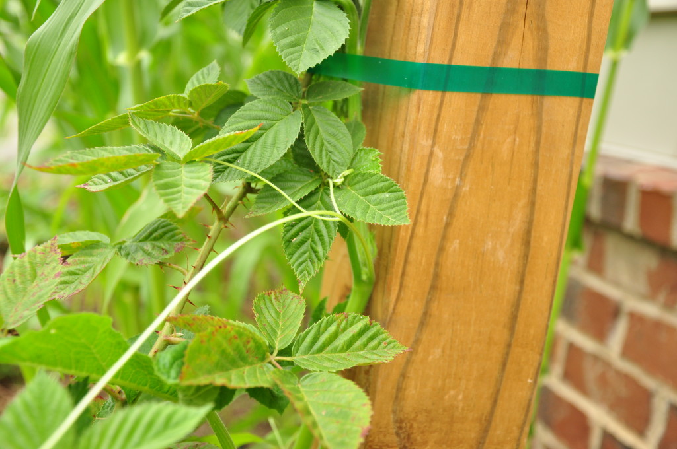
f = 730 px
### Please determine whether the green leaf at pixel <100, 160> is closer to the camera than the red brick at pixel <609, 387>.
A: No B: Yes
B

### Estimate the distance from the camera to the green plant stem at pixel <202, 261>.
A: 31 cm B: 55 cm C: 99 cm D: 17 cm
A

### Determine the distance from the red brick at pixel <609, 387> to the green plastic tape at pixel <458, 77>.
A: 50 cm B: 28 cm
A

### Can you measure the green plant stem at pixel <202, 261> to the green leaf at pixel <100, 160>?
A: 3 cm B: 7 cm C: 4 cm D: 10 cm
B

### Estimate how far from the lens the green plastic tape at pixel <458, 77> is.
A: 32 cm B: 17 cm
A

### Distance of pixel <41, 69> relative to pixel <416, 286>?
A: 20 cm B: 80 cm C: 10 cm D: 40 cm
A

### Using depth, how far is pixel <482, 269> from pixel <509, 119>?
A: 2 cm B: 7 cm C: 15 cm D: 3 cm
B

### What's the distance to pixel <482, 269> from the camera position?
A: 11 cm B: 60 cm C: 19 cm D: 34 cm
D

